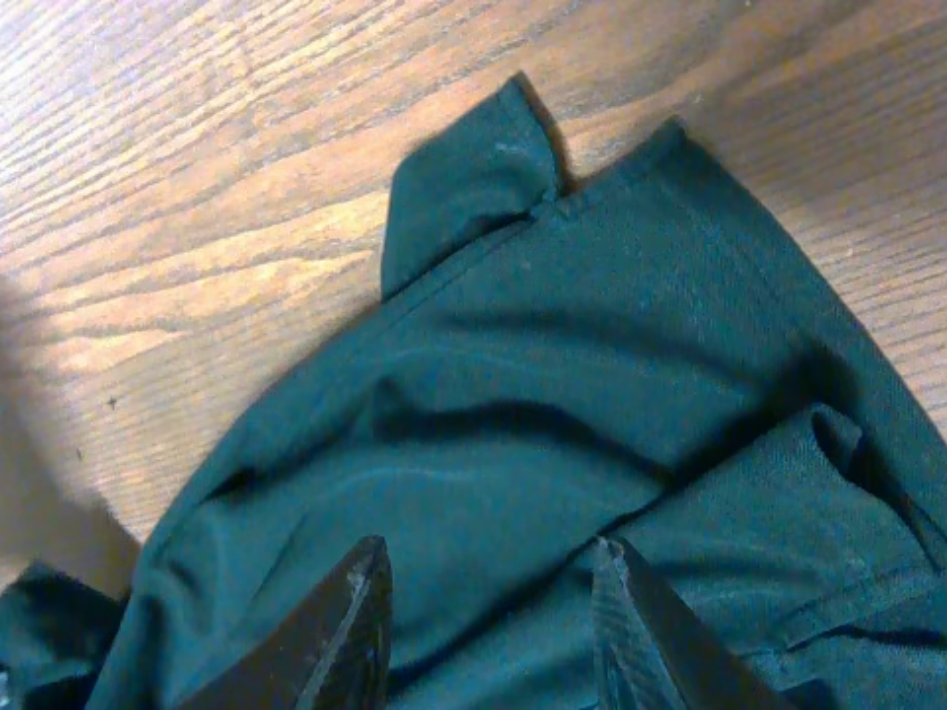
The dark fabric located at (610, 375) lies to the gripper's right.
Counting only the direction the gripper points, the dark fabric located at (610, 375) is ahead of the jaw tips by 12.3 cm.
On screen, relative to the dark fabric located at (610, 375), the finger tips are lower.
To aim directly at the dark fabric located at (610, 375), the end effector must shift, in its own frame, down.
